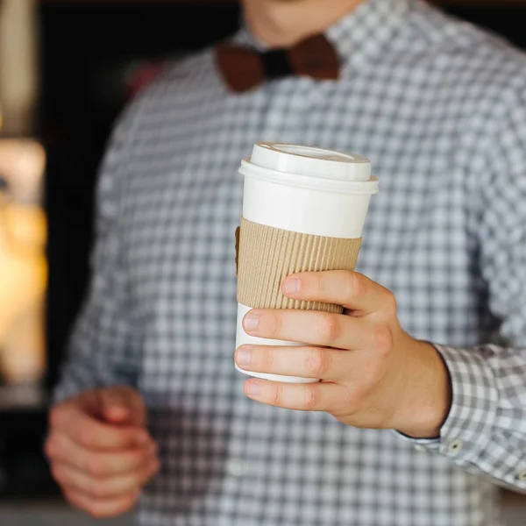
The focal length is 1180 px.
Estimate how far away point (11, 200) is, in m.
1.692
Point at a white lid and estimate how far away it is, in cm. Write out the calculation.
Location: (309, 168)
Edges: (243, 159), (376, 181)
Size in the image = √((376 - 243)² + (181 - 159)²) = 135 px
Real size ≈ 8.7 cm
Depth = focal length · real size / size in the image = 1180 · 8.7 / 135 = 76.0 cm
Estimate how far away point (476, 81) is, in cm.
107.8
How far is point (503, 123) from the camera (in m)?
1.038
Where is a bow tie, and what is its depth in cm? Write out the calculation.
Location: (277, 63)
Edges: (219, 68), (337, 58)
Size in the image = √((337 - 219)² + (68 - 58)²) = 118 px
Real size ≈ 11.8 cm
Depth = focal length · real size / size in the image = 1180 · 11.8 / 118 = 118.0 cm
